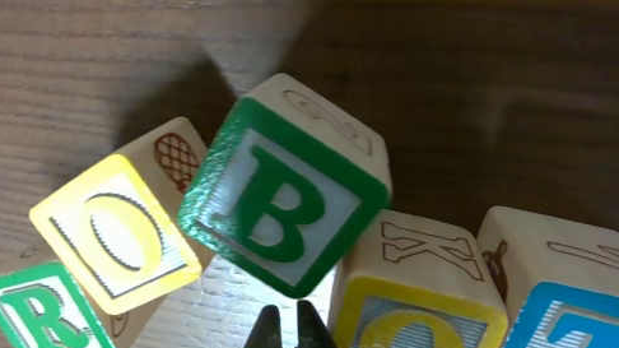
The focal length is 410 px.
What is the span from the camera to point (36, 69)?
0.103 metres

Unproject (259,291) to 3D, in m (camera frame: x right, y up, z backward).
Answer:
(-0.015, -0.034, -0.117)

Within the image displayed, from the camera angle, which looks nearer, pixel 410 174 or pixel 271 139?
pixel 271 139

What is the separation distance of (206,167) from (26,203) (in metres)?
0.082

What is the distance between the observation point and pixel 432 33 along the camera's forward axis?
88 millimetres

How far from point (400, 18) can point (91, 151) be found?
8.5 cm

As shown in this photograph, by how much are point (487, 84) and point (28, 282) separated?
0.111 meters

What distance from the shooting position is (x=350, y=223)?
73mm

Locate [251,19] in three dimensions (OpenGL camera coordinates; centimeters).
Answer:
(-1.3, 3.4, -9.2)

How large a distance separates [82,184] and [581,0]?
0.102m

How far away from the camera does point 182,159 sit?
0.090m

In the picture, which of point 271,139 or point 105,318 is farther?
point 105,318

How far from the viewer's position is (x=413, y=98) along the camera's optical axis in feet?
0.306

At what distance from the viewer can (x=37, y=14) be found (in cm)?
9.7

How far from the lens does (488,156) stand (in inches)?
3.76

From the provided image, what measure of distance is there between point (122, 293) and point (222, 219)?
0.032 m

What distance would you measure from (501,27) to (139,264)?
88 millimetres

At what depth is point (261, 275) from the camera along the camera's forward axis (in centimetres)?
7.9

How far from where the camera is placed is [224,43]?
0.309 feet

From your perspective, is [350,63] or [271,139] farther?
[350,63]

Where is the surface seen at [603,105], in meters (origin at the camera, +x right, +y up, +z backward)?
(0.060, 0.014, -0.089)
